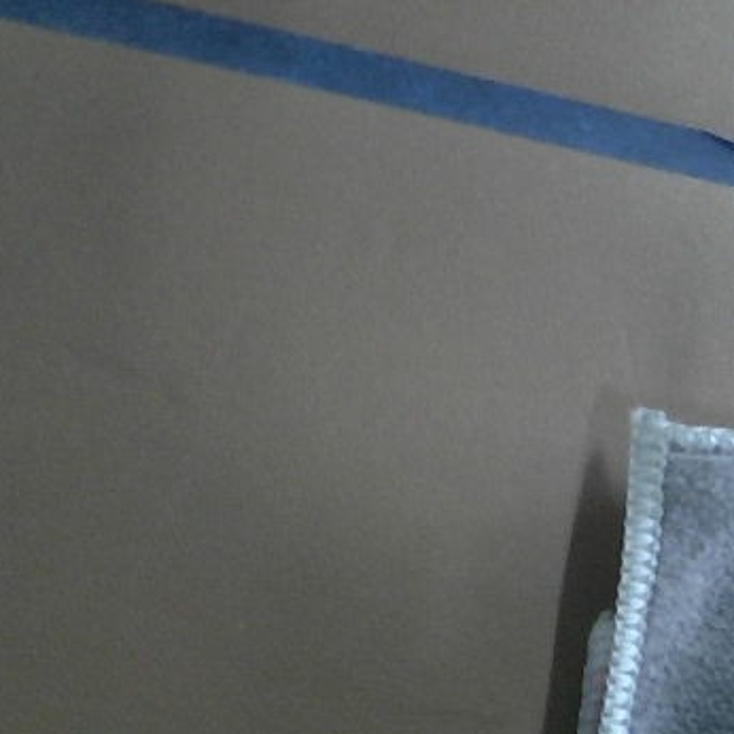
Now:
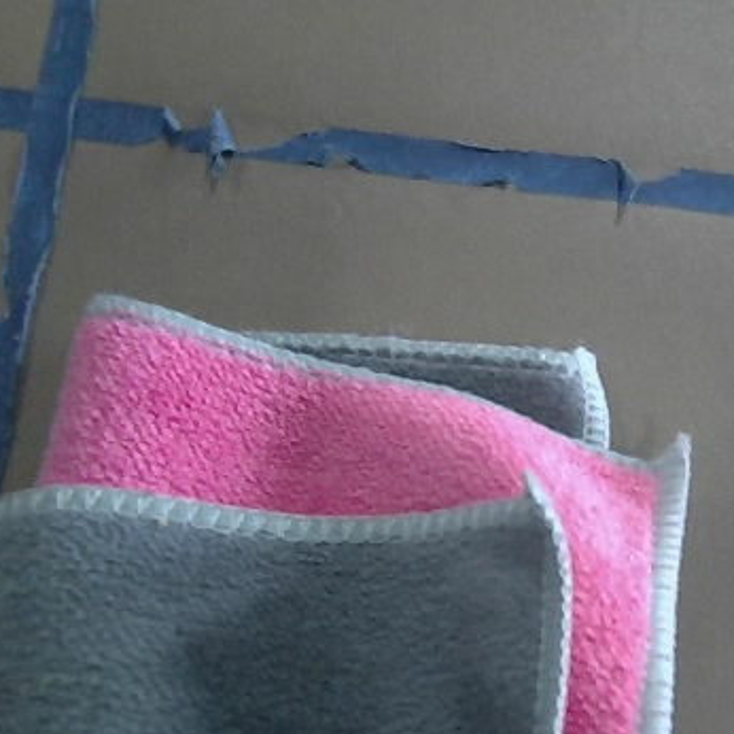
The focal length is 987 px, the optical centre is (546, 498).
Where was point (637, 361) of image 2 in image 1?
out of view
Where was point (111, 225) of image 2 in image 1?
out of view
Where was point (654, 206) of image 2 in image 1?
out of view
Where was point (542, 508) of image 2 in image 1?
out of view
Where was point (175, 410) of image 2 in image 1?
out of view
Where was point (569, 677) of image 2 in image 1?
out of view
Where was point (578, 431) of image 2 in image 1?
out of view
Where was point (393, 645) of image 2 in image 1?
out of view
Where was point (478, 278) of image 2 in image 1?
out of view
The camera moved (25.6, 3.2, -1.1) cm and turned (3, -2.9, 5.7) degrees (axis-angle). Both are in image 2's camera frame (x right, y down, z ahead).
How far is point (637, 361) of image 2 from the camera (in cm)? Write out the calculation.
Same point in image 1: out of view, so can't triangulate
Depth by eye ≈ 22.0 cm
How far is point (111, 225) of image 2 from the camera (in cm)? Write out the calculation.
Same point in image 1: out of view, so can't triangulate
Depth by eye ≈ 21.5 cm
